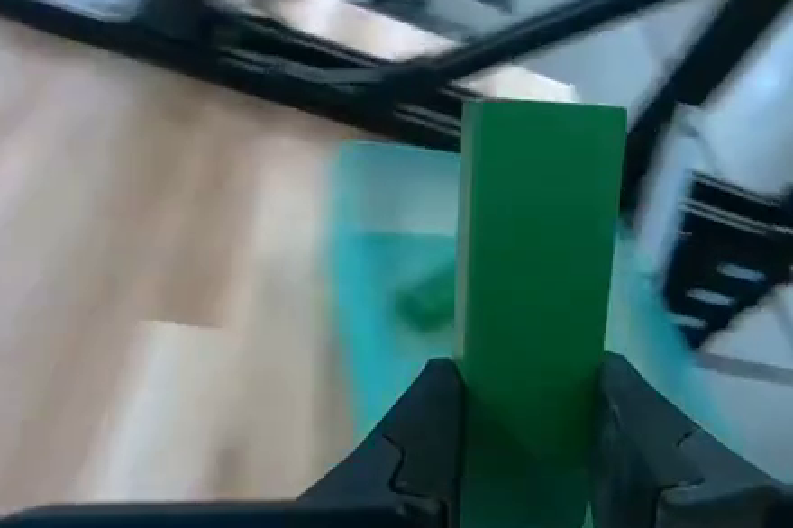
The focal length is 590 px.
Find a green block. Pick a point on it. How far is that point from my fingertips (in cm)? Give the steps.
Where the fingertips would meet: at (512, 389), depth ≈ 11.0 cm
Green block: at (539, 146), depth ≈ 9.0 cm
Ahead = object depth − fingertip depth = 9.0 − 11.0 = -2.0 cm
Right of the fingertips ≈ 0.3 cm
Down from the fingertips ≈ -4.1 cm
Total distance = √(ahead² + right² + down²) = √((-2.0)² + 0.3² + (-4.1)²) = 4.6 cm
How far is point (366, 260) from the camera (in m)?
0.370
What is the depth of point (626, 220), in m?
0.484
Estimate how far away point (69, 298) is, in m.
0.284
